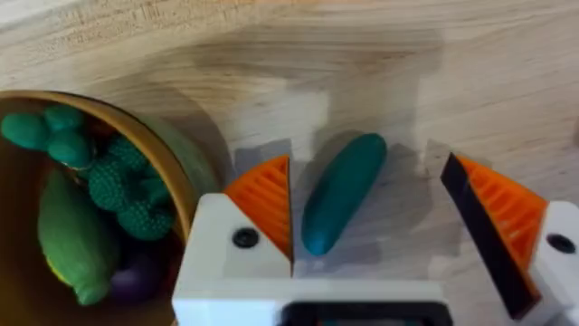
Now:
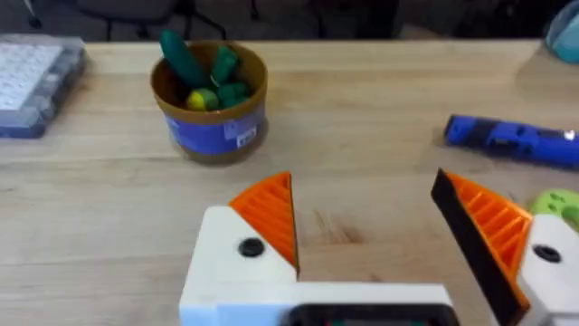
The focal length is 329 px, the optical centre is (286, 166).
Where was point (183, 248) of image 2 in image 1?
out of view
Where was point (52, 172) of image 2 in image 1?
out of view
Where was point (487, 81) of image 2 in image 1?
out of view
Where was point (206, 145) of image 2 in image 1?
out of view
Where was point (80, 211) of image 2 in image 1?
out of view
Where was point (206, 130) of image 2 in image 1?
out of view
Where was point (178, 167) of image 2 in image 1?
out of view
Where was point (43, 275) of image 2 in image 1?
out of view
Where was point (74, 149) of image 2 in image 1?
out of view
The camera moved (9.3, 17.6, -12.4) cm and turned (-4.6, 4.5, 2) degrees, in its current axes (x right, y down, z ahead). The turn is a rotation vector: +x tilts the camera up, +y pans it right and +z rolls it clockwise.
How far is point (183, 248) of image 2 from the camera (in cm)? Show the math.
Match in image 1: out of view, so can't triangulate
Depth ≈ 34.5 cm
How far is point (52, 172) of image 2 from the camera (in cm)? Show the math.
Match in image 1: out of view, so can't triangulate
Depth ≈ 38.1 cm
